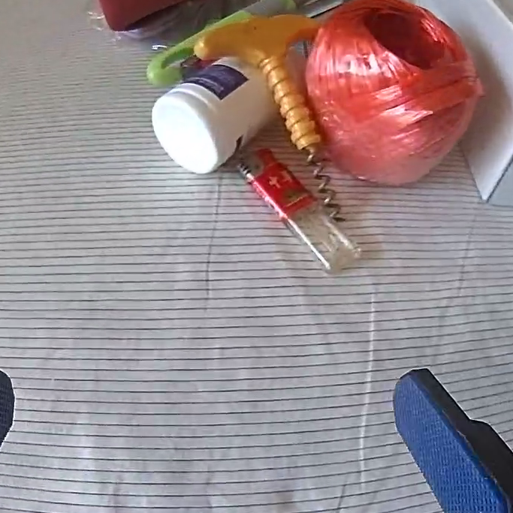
What would you say the width of the white bottle is (centimeters)? A rough figure will do. 5
What is the length of the white bottle at its widest or tallest, whichever is longer (centimeters)? A rough figure will do. 7
